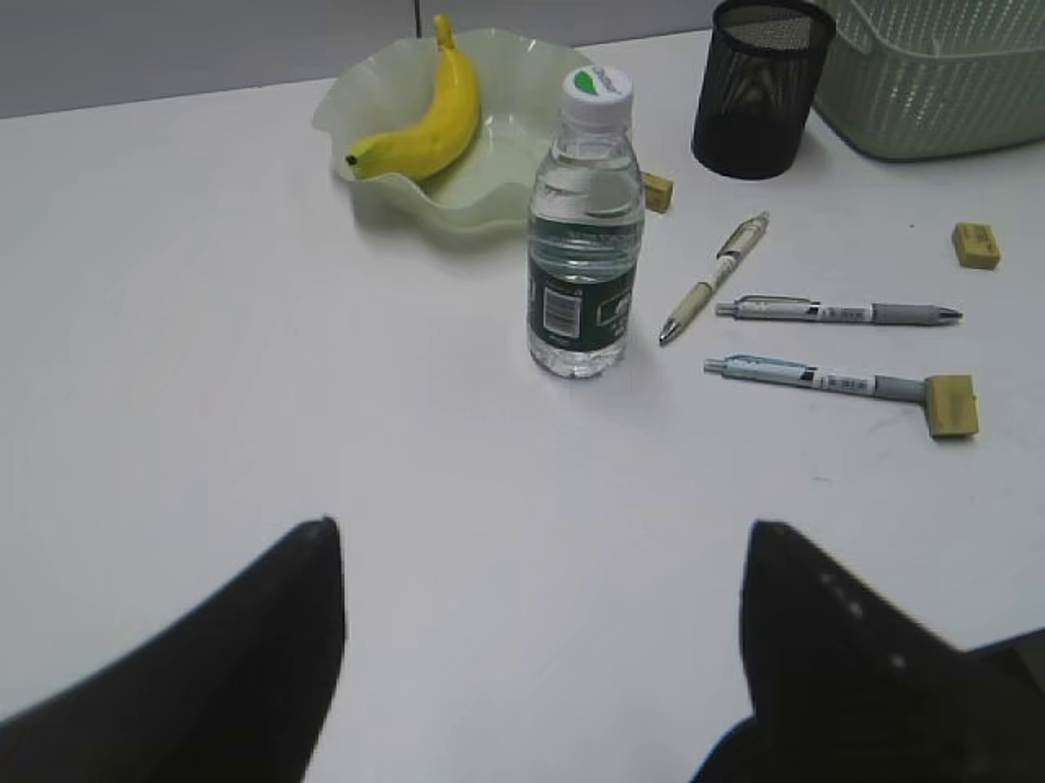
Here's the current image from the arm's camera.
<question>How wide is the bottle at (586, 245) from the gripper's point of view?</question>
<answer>Around 5.7 centimetres</answer>
